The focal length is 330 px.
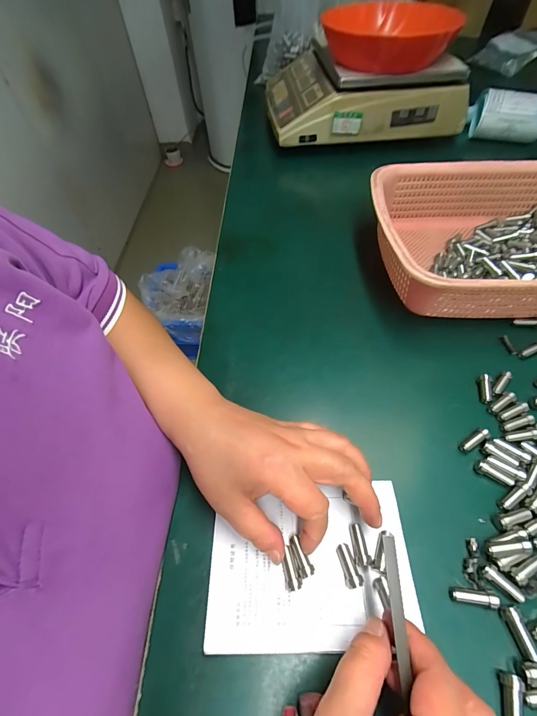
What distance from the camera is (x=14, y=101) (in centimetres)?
101.7

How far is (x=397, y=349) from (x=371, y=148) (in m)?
0.46

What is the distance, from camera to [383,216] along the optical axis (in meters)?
0.35

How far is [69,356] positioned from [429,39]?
2.068 ft

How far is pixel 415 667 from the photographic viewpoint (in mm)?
167

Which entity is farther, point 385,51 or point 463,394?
point 385,51

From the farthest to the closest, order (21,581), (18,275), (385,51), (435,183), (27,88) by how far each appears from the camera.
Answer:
(27,88)
(385,51)
(435,183)
(18,275)
(21,581)

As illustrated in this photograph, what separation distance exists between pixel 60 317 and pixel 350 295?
0.30 meters

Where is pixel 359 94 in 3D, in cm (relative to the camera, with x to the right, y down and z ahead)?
(14.7, -42.8, 53.7)

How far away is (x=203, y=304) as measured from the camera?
117.1 cm

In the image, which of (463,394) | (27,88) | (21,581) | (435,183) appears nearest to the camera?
(21,581)

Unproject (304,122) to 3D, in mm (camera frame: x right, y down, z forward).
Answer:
(61, -391, 551)

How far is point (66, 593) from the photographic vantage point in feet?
0.56

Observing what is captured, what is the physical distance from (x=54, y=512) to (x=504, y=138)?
0.82 metres

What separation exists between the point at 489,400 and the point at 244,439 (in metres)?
0.23

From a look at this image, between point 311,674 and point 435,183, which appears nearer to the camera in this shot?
point 311,674

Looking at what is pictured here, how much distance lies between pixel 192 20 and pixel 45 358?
2.39 metres

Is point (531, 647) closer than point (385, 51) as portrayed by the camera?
Yes

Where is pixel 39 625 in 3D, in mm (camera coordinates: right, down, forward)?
(-111, 129, 160)

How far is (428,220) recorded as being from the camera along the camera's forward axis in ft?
1.50

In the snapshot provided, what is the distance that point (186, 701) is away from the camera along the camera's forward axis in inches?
7.76

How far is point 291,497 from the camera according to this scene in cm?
20.8

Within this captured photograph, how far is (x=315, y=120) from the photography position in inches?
21.64
